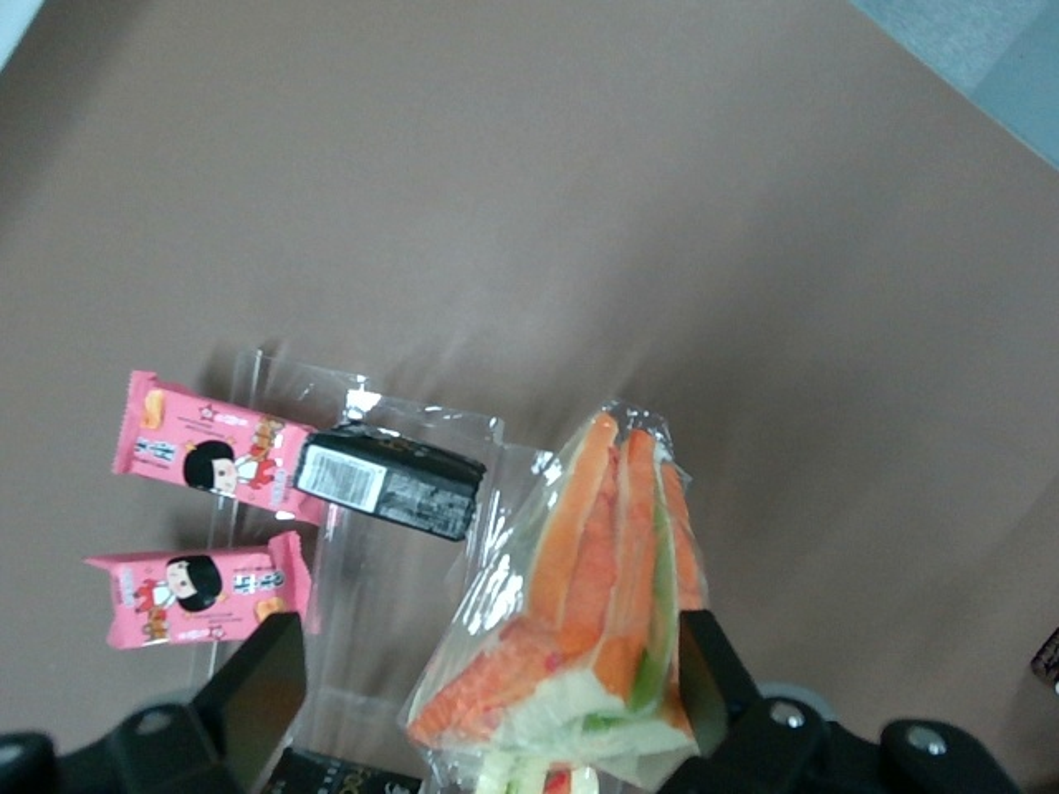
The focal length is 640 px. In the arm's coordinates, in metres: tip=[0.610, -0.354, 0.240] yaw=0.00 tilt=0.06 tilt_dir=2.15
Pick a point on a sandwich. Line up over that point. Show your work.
Sandwich: at (578, 614)
Going straight down, the gripper lands at: (506, 576)
Offset right in the picture ≈ 0.020 m
Offset up in the picture ≈ -0.001 m
Picture right, in the arm's axes = (cos(yaw), sin(yaw)) = (cos(0.00), sin(0.00)) = (1.000, 0.000)
Picture up, in the arm's axes = (-sin(yaw), cos(yaw)) = (0.000, 1.000)
Move = offset right · picture right + offset up · picture up = 0.020 · (1.000, 0.000) + (-0.001) · (0.000, 1.000) = (0.020, -0.001) m
Target = tip + move = (0.610, -0.354) + (0.020, -0.001) = (0.630, -0.355) m
Length of the move = √(0.020² + (-0.001)²) = 0.02002 m
Lined up before moving (within 0.02 m)? 0.02002 ≥ 0.02, so no
